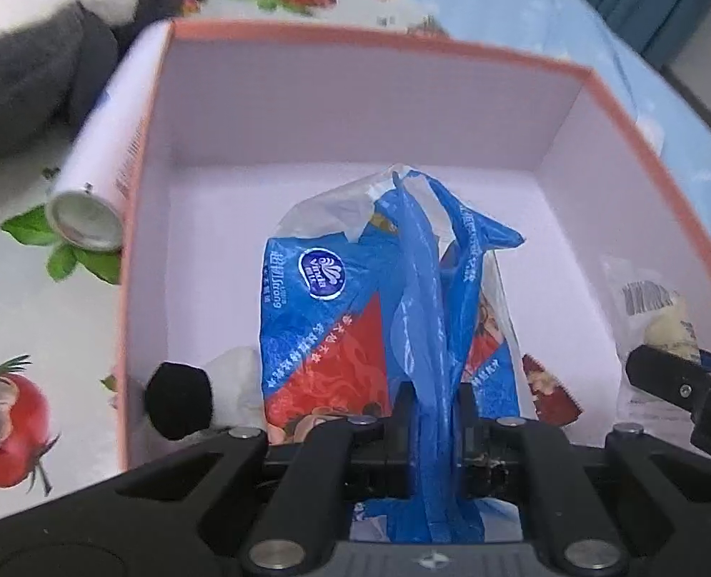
Report the depth value at the point at (316, 213).
=> 18.8 cm
What's the extra depth of the grey-and-white penguin plush @ (10, 59) beyond the tissue pack @ (324, 323)?
=> 9.6 cm
Which is the more distant of the white can @ (96, 181) and the point at (431, 117)?
=> The point at (431, 117)
Based on this photo, what's the distance between the orange-rimmed box @ (367, 38) and the white can @ (96, 181)?
=> 18.7 cm
am i right that the point at (339, 218) is further from camera than the point at (233, 33)
Return a boolean.
=> False
